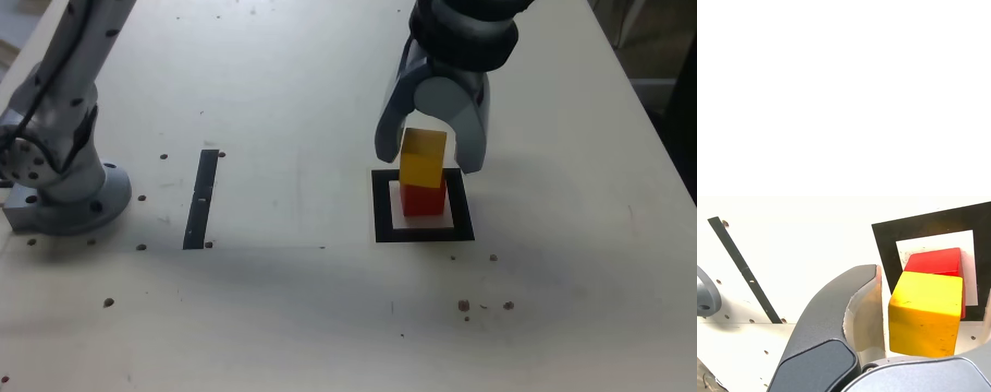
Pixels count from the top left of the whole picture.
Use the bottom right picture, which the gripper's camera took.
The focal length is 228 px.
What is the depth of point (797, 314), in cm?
29.1
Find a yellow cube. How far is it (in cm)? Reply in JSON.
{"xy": [926, 313], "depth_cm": 12.5}
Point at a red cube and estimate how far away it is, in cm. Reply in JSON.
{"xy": [936, 260], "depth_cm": 17.3}
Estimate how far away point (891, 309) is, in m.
0.133
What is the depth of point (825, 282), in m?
0.247
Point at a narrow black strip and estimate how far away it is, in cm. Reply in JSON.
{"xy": [744, 270], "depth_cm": 27.8}
